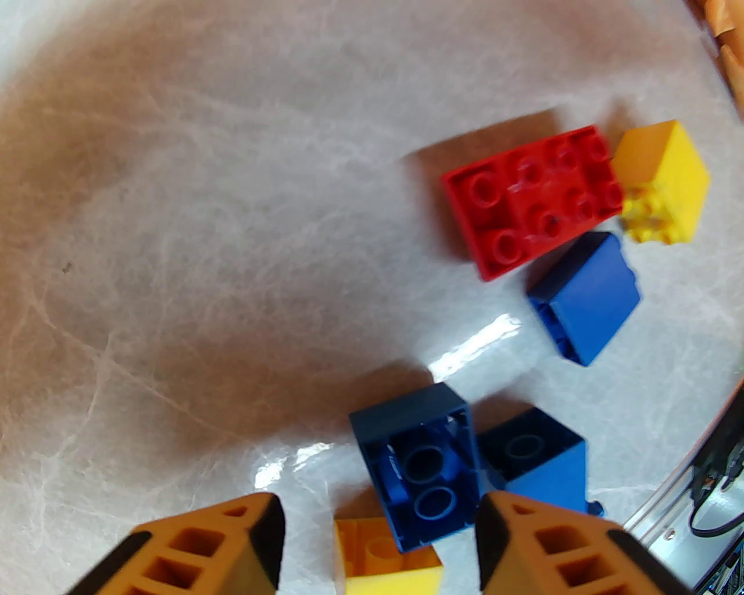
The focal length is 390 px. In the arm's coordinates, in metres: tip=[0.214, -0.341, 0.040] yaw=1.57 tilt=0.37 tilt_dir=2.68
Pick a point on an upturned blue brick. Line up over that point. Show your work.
Upturned blue brick: pixel (422, 465)
Spot straight below the gripper: (333, 440)
Gap right in the picture ≈ 0.024 m
Gap up in the picture ≈ -0.002 m
Picture right, in the arm's axes = (cos(yaw), sin(yaw)) = (cos(1.57), sin(1.57)) = (0.001, 1.000)
Picture up, in the arm's axes = (-sin(yaw), cos(yaw)) = (-1.000, 0.001)
Move = gap right * picture right + gap up * picture up = 0.024 * (0.001, 1.000) + (-0.002) * (-1.000, 0.001) = (0.002, 0.024) m
New position = tip + move = (0.214, -0.341) + (0.002, 0.024) = (0.216, -0.317) m
Distance to move = sqrt(0.002^2 + 0.024^2) = 0.024 m
Lined up to begin with (within 0.02 m)? 0.024 >= 0.02, so no
